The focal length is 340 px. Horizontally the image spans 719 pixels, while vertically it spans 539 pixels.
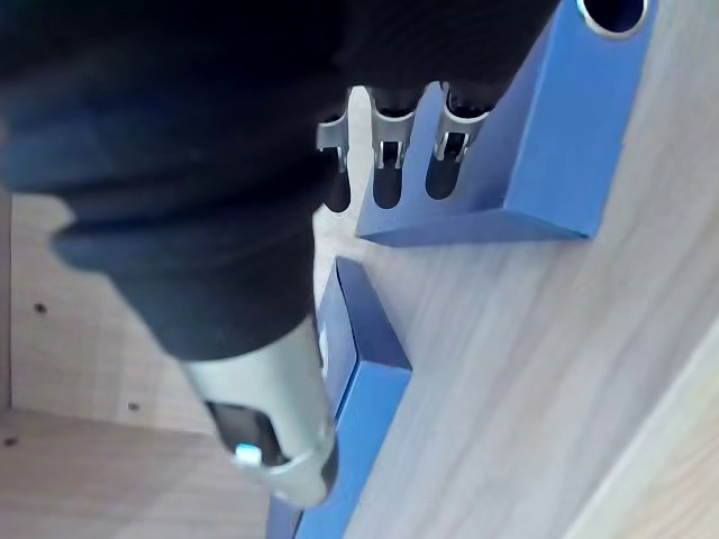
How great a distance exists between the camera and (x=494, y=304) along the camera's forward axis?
0.168 m

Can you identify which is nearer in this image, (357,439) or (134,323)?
(357,439)

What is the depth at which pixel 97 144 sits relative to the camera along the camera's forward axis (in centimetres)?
3.6

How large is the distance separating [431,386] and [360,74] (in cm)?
17.9

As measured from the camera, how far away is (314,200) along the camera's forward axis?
0.169ft

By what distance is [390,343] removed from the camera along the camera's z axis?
0.840 ft

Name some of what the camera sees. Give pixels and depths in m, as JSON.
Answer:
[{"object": "larger blue folder", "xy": [529, 147], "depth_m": 0.125}]

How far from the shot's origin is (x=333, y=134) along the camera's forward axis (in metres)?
0.142

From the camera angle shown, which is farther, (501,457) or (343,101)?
(501,457)

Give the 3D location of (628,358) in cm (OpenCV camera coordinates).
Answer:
(8.6, 2.3, 10.4)

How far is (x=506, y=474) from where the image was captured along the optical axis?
139 millimetres

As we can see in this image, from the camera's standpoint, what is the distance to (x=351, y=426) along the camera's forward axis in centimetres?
23.6

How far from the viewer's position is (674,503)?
0.111 meters

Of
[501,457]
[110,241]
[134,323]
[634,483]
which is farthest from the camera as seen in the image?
[134,323]

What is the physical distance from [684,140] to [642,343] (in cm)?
6.3

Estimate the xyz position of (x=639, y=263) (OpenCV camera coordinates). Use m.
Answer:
(0.091, -0.006, 0.107)

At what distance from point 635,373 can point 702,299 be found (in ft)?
0.090

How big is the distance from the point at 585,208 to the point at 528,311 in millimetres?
46
